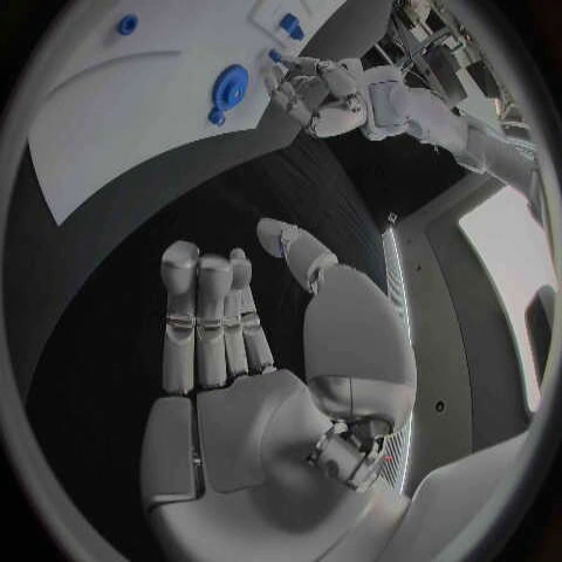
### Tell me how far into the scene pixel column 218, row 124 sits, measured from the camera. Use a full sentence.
Seen from the camera, pixel column 218, row 124 lies at a depth of 18.8 centimeters.

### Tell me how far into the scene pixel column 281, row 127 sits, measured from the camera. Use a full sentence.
Seen from the camera, pixel column 281, row 127 lies at a depth of 45.2 centimeters.

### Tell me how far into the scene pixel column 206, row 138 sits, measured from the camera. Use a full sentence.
Seen from the camera, pixel column 206, row 138 lies at a depth of 22.6 centimeters.

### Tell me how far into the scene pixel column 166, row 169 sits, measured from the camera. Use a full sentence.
Seen from the camera, pixel column 166, row 169 lies at a depth of 19.5 centimeters.

